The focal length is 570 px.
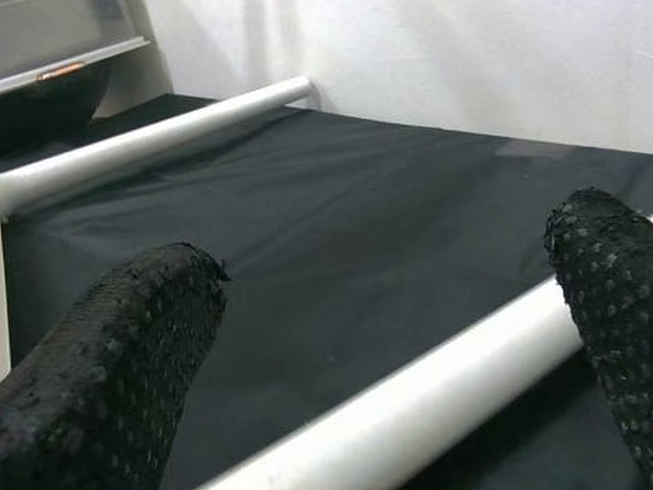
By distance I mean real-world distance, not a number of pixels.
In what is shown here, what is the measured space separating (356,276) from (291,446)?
0.18 m

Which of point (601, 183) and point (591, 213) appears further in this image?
point (601, 183)

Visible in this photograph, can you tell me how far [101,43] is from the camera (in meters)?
1.07

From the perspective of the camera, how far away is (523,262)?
36.0cm

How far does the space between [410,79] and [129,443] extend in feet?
2.12

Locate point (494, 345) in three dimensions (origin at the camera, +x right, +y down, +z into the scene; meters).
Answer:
(0.072, 0.043, 0.242)

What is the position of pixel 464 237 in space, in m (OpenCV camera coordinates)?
(0.099, -0.006, 0.403)

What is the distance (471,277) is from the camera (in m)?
0.36

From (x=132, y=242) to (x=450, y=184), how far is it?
0.935 feet

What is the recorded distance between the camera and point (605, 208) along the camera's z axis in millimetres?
88

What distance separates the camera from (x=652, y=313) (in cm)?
6.9

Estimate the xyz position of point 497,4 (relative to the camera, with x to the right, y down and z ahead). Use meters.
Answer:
(0.167, -0.235, 0.533)

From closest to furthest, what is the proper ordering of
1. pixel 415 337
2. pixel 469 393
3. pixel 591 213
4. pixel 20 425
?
pixel 20 425 < pixel 591 213 < pixel 469 393 < pixel 415 337

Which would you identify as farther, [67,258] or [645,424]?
[67,258]

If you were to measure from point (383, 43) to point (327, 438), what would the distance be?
555 millimetres

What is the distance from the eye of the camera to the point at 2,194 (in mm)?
596

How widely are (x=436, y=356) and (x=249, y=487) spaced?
9.2 cm

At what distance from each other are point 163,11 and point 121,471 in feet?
3.37

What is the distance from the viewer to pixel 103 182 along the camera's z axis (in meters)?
0.66

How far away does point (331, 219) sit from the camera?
1.540 ft

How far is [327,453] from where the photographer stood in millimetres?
212

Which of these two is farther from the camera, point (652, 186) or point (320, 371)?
point (652, 186)

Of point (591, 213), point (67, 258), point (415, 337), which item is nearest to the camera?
point (591, 213)
